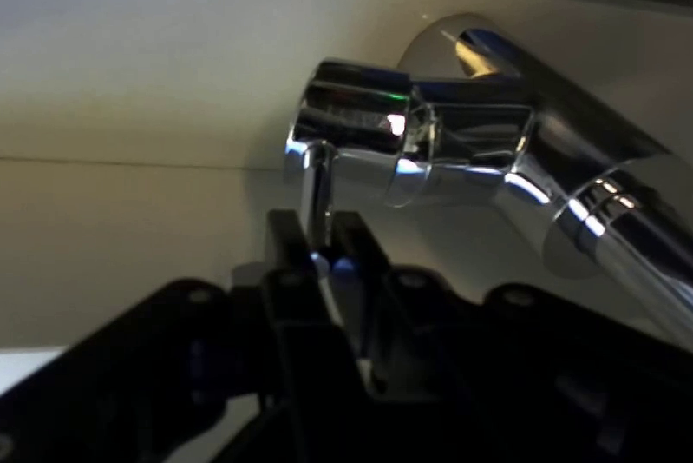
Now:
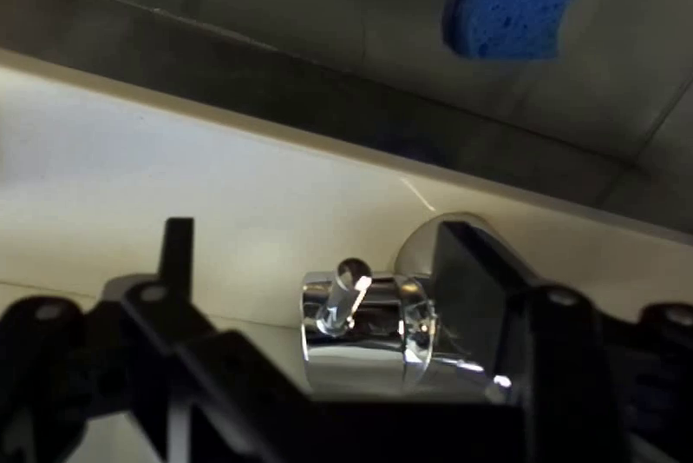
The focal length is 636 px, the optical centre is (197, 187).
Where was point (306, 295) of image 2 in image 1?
[291, 117]
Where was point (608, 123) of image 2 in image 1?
out of view
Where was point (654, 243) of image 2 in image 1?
[681, 23]
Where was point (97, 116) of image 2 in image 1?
out of view
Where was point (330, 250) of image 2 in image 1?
hidden
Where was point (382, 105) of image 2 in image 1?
out of view
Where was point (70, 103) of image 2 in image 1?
out of view
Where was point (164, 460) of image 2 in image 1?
on the gripper
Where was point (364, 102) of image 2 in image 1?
out of view
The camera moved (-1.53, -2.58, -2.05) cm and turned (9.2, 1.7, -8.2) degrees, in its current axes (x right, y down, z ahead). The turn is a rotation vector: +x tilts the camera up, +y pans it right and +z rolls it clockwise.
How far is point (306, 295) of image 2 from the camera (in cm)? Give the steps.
In image 1: (291, 117)
Lens distortion: small
Corrected for the turn = (291, 117) rotated by (-9.2, -1.7, 8.2) degrees = (273, 232)
Disparity in y = 232 - 295 = -63 px
Pixels from centre = 232 - 187 = 45 px
Depth = (focal length * move down - pixels from centre * move ahead) / disparity = (636 * (-2.58) - 45 * (-2.05)) / (-63) = (-1640.88 - (-92.25)) / (-63) = -1548.63 / (-63) = 24.6 cm
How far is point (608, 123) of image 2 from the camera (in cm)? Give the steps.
In image 1: out of view, so can't triangulate
Depth by eye ~ 50.3 cm
